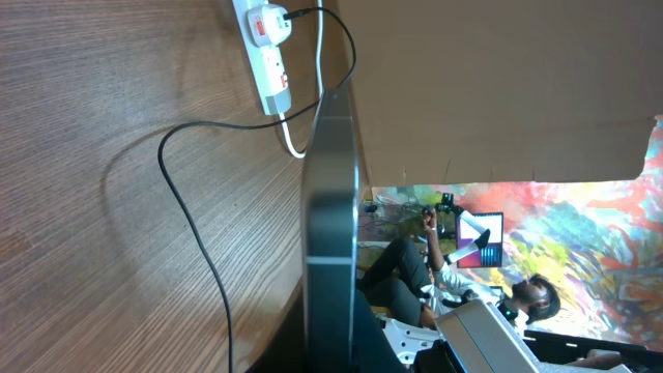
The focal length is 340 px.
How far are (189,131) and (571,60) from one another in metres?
0.77

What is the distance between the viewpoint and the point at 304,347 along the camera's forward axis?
0.07 m

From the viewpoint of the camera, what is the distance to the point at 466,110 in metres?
0.83

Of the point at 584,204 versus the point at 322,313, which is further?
the point at 584,204

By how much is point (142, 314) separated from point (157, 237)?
0.07m

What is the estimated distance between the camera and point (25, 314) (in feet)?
0.79

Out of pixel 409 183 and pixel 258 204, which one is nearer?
pixel 258 204

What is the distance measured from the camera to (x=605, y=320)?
2.55 meters

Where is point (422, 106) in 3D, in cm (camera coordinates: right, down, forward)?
(22.9, -20.8, 85.5)

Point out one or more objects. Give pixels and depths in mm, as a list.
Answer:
- socket [266,52]: 482 mm
- phone [332,208]: 56 mm

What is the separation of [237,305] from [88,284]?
8.25 inches

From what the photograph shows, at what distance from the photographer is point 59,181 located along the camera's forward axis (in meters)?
0.26

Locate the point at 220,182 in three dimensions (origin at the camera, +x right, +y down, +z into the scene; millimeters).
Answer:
(-144, -6, 430)

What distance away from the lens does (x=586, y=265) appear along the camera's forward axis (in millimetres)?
2431

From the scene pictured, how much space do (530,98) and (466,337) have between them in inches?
31.13

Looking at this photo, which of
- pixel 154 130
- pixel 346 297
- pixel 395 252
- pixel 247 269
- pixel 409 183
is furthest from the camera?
pixel 395 252

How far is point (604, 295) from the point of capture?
2478mm

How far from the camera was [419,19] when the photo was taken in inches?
29.82
